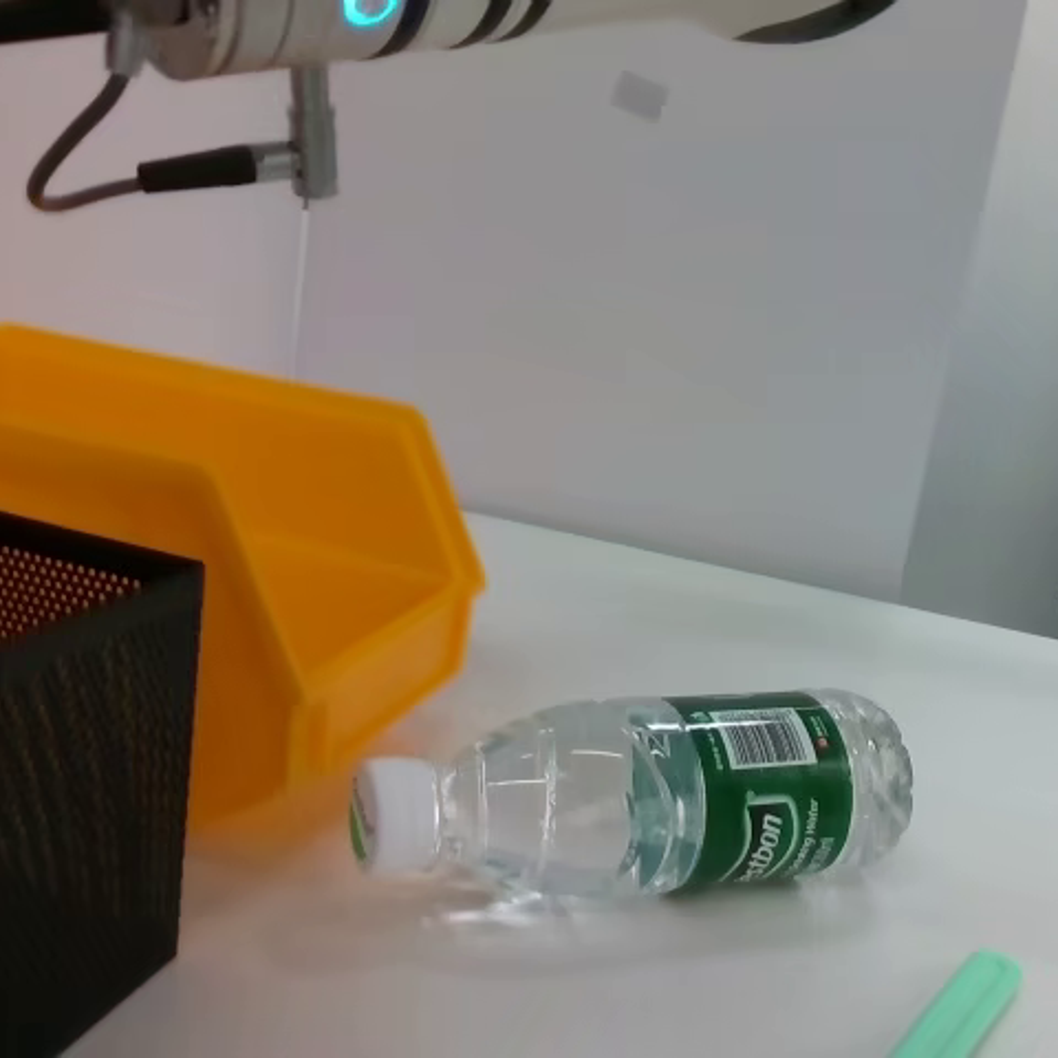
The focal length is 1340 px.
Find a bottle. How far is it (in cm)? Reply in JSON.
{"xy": [622, 794], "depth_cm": 39.4}
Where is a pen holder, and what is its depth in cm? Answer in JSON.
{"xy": [60, 638], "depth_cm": 28.0}
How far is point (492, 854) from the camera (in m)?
0.386
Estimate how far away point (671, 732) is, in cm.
41.0
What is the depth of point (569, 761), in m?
0.397
